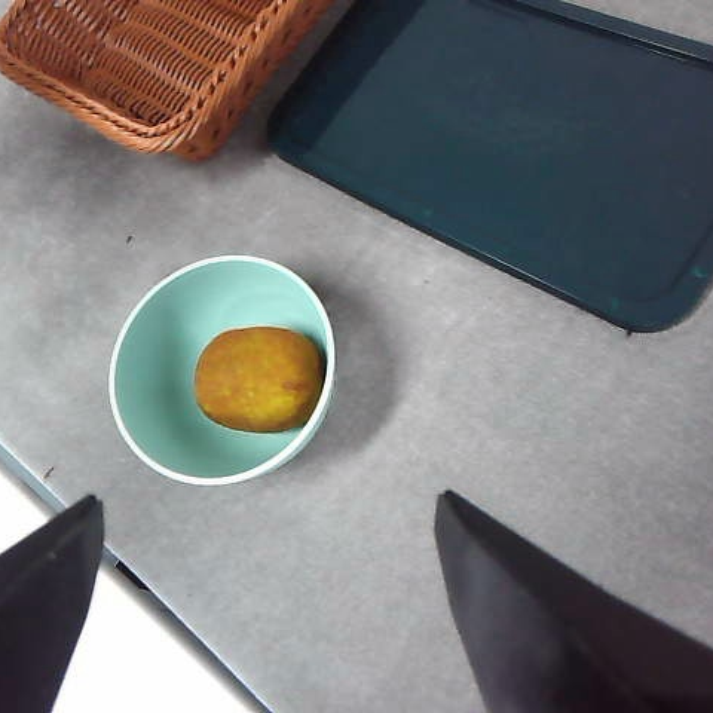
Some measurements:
Rotating the image by a half turn, which half holds the bowl at (223, 293), right or left?
Answer:
right
Moving the wicker basket at (161, 75) which way, left or right, would make it less off-centre in the picture?
Answer:
right
What sign is the bowl at (223, 293)'s horizontal offset from centre if rightward counts as positive, negative or positive?
Answer:
negative
